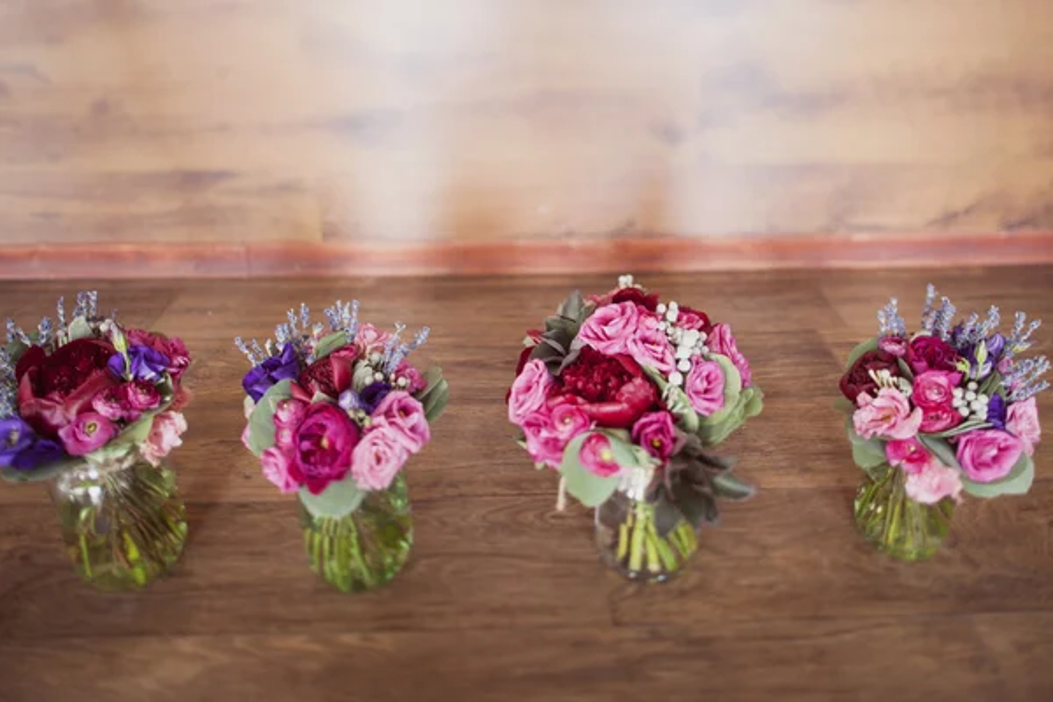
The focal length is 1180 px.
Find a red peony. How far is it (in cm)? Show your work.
Pixel: (62, 383)
Edges: (21, 416), (109, 343)
Size in pixels = √((109 − 21)² + (416 − 343)²) = 114 px
Actual size ≈ 11.0 cm
Distance = focal length × actual size ÷ size in pixels = 1180 × 11.0 ÷ 114 = 113.9 cm
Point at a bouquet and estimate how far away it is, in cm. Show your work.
Pixel: (634, 416)
Edges: (599, 297), (676, 567)
Size in pixels = √((676 − 599)² + (567 − 297)²) = 281 px
Actual size ≈ 26.6 cm
Distance = focal length × actual size ÷ size in pixels = 1180 × 26.6 ÷ 281 = 111.7 cm
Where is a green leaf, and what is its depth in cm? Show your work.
Pixel: (585, 478)
Edges: (567, 444), (599, 504)
Size in pixels = √((599 − 567)² + (504 − 444)²) = 68 px
Actual size ≈ 6.3 cm
Distance = focal length × actual size ÷ size in pixels = 1180 × 6.3 ÷ 68 = 109.3 cm
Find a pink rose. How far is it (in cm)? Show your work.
Pixel: (378, 458)
Edges: (362, 488), (393, 429)
Size in pixels = √((393 − 362)² + (488 − 429)²) = 67 px
Actual size ≈ 6.3 cm
Distance = focal length × actual size ÷ size in pixels = 1180 × 6.3 ÷ 67 = 111.0 cm
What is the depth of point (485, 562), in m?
1.30
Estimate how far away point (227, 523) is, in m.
1.36
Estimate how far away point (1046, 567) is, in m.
1.29
